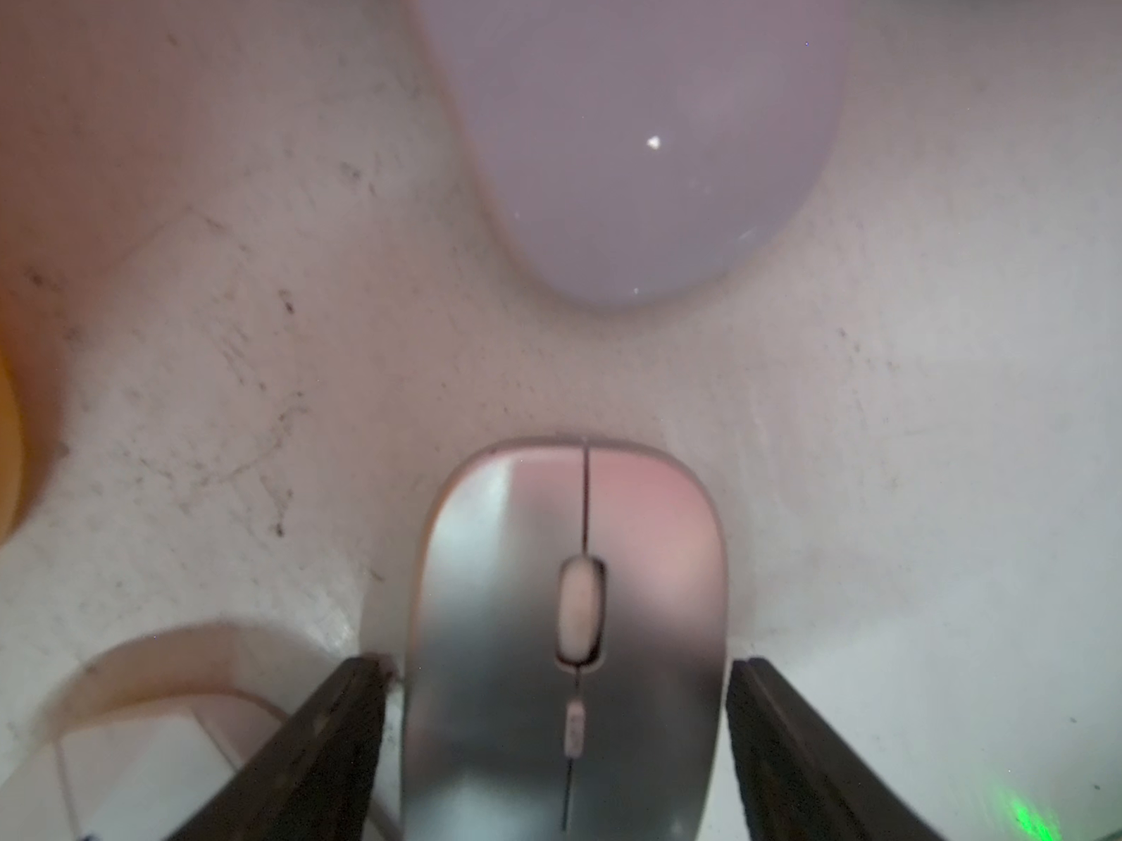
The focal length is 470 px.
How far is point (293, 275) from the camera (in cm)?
7.9
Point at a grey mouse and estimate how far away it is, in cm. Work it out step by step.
Pixel: (570, 596)
Edges: (409, 638), (725, 649)
Size in pixels = √((725 − 409)² + (649 − 638)²) = 316 px
True size ≈ 6.0 cm
Distance from the camera = focal length × true size ÷ size in pixels = 470 × 6.0 ÷ 316 = 8.9 cm
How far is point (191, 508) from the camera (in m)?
0.09
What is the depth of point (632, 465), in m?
0.09
